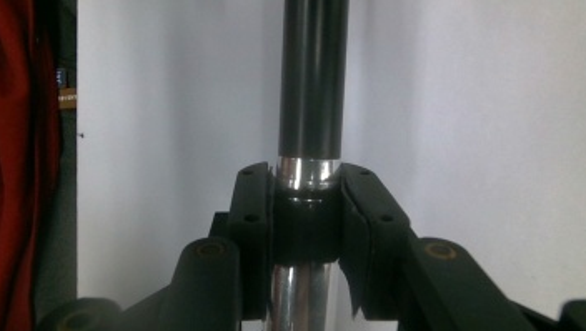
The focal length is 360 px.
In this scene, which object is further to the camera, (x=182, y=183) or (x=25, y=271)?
(x=25, y=271)

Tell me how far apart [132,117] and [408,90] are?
10.9cm

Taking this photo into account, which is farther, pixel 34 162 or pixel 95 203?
pixel 34 162

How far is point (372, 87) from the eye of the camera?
13.8 centimetres

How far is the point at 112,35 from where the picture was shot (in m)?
0.144

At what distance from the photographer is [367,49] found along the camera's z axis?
13.8 cm

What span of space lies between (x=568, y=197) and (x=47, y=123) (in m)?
0.258

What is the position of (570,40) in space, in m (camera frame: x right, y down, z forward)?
(0.096, -0.044, 0.132)

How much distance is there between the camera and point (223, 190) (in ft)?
0.471

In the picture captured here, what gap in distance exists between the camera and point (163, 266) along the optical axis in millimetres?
147

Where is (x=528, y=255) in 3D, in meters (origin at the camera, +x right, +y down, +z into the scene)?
(0.086, 0.033, 0.136)

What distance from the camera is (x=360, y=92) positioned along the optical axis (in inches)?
5.45

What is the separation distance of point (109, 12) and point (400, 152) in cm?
12.9

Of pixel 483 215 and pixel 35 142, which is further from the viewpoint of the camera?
pixel 35 142

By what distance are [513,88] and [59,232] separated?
0.253m

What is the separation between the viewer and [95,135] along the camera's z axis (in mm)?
146

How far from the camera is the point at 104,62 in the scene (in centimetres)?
14.5

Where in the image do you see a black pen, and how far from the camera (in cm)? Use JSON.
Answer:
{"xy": [313, 72], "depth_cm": 7.9}
